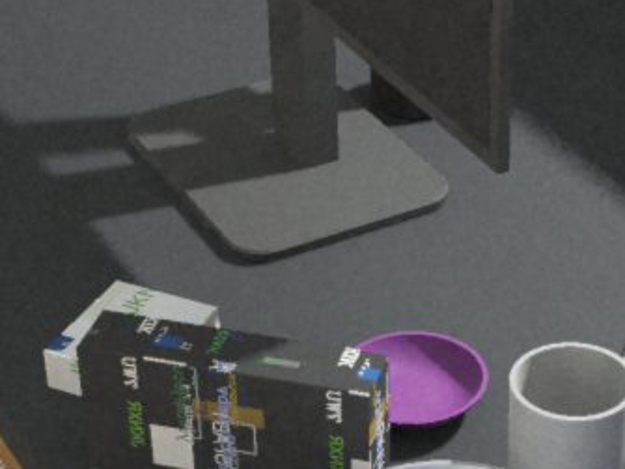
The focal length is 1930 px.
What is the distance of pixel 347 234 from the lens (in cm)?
132.6

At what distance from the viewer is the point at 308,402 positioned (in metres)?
1.048

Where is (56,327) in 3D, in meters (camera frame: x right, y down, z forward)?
(-0.163, 0.060, 1.254)

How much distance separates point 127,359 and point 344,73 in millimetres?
513

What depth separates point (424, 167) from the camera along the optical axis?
4.548 feet

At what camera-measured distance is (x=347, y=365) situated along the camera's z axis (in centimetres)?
105.5

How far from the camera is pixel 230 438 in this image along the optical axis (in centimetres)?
108.0

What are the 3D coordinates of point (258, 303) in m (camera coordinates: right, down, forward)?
(-0.035, 0.045, 1.268)

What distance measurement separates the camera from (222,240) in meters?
1.319

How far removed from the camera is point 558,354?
3.504 ft

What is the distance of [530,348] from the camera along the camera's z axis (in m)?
1.215

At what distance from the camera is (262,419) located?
1.065 meters

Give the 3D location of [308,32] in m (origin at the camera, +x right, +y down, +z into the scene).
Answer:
(-0.003, -0.139, 1.332)
